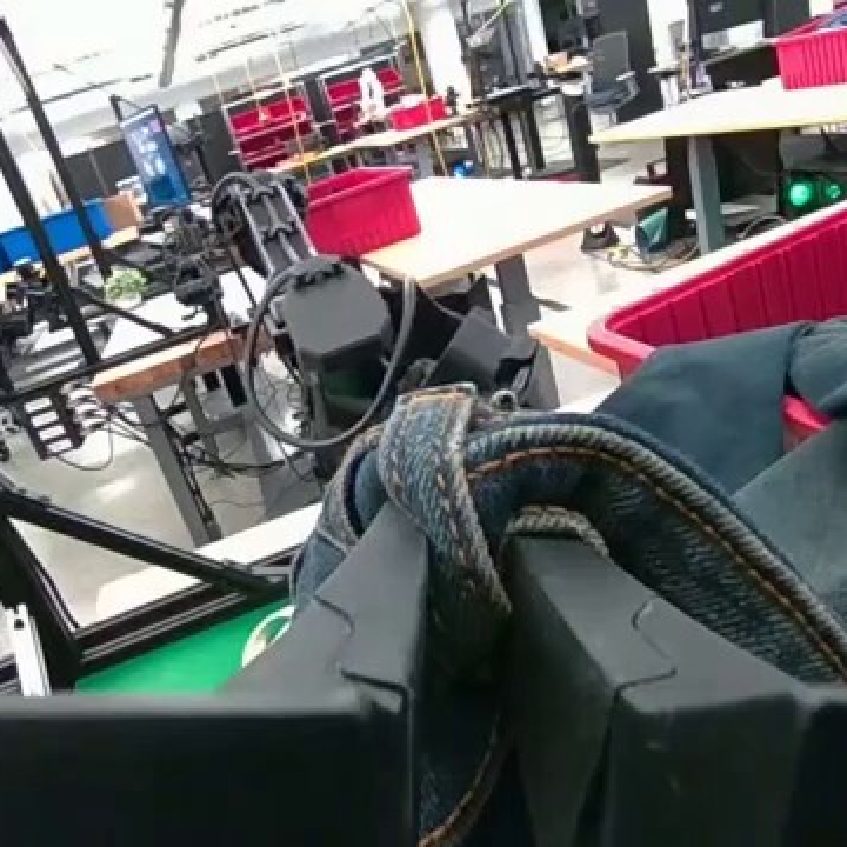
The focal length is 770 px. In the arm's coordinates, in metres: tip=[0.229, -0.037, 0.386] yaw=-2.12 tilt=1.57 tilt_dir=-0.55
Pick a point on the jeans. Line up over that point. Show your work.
Jeans: pixel (448, 471)
Spot straight below the gripper: (448, 553)
Gap right in the image ≈ 0.004 m
Gap up in the image ≈ -0.010 m (as if seen from straight overhead; perspective puts the point's pixel above the landing spot)
Image right, in the arm's axes = (cos(yaw), sin(yaw)) = (cos(-2.12), sin(-2.12)) = (-0.522, -0.853)
Image up, in the arm's axes = (-sin(yaw), cos(yaw)) = (0.853, -0.522)
Move = gap right · image right + gap up · image up = 0.004 · (-0.522, -0.853) + (-0.010) · (0.853, -0.522) = (-0.011, 0.002) m
New position = tip + move = (0.229, -0.037) + (-0.011, 0.002) = (0.218, -0.035) m
Length of the move = √((-0.011)² + 0.002²) = 0.011 m
Already lined up (within 0.02 m)? 0.011 < 0.02, so yes
